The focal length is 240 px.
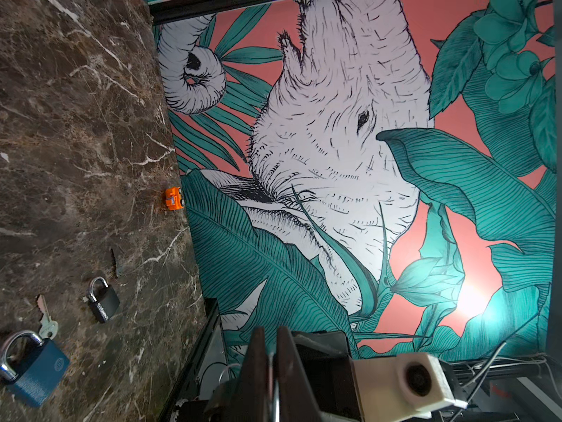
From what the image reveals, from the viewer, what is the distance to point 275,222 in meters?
0.664

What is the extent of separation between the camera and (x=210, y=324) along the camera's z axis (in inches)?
25.01

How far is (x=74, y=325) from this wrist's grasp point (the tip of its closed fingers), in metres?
0.277

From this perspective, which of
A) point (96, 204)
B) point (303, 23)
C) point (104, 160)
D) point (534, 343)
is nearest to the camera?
point (96, 204)

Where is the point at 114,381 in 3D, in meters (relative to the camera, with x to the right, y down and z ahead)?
(-0.212, 0.202, 0.295)

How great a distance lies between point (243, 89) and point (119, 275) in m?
0.494

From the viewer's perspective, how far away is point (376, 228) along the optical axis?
662mm

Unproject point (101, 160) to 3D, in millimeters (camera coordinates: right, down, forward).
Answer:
(-250, -66, 314)

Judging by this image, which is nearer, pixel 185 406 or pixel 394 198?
pixel 185 406

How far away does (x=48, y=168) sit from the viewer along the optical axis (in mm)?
237

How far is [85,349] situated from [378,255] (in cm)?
64.2

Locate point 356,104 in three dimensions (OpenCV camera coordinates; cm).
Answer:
(19.2, -25.8, 61.2)

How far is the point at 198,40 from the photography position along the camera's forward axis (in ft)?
1.927

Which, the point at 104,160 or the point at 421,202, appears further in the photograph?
the point at 421,202

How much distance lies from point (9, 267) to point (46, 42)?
0.232 metres

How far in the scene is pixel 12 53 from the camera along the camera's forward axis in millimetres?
212

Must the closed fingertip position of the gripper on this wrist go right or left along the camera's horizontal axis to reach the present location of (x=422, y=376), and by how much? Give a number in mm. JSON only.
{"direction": "right", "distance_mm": 120}

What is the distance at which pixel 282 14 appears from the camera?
58.0 cm

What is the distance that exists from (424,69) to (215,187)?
60.5 cm

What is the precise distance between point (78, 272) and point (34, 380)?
3.87 inches

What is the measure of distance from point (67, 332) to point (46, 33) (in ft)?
1.024

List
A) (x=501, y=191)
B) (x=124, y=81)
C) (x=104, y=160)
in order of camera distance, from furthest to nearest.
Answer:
(x=501, y=191) → (x=124, y=81) → (x=104, y=160)

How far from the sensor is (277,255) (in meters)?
0.680

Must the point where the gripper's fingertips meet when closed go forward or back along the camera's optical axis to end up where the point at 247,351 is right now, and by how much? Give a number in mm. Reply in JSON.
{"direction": "back", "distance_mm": 17}

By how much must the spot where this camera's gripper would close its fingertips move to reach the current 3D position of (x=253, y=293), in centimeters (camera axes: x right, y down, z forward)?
(-7.7, 17.9, 60.7)

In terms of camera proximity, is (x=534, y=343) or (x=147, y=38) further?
(x=534, y=343)

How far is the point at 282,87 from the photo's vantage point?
0.606m
